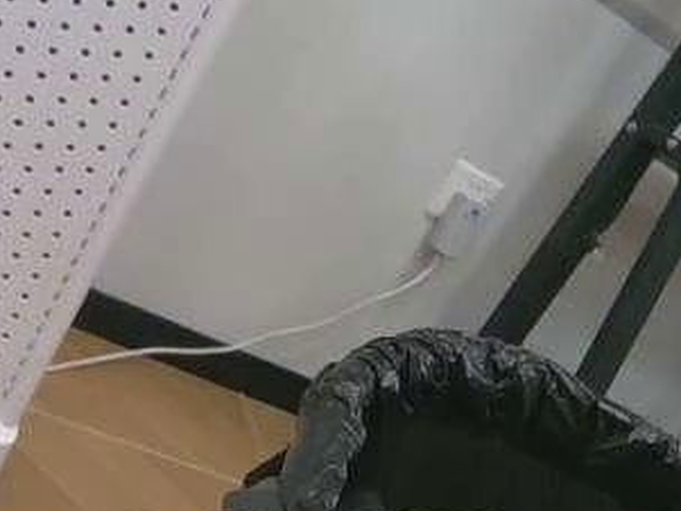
From the camera, how far is pixel (10, 102)?
A. 2.527 m
B. 1.489 m
C. 0.517 m
D. 0.877 m
C

Who's farther from the camera here, pixel (173, 261) or pixel (82, 170)?
A. pixel (82, 170)
B. pixel (173, 261)
B

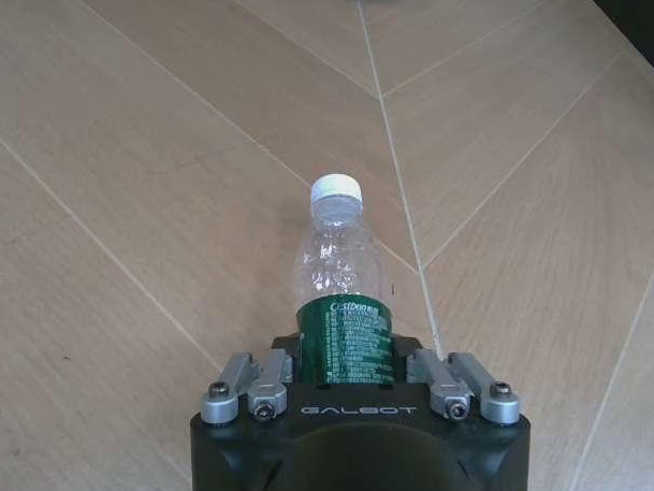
From the camera, how far is pixel (578, 163)?
A. 0.787 m
B. 0.419 m
C. 0.223 m
B

Who's farther from the camera here, the floor near (146, 184) or pixel (106, 439)?
A. pixel (106, 439)
B. the floor near (146, 184)
B

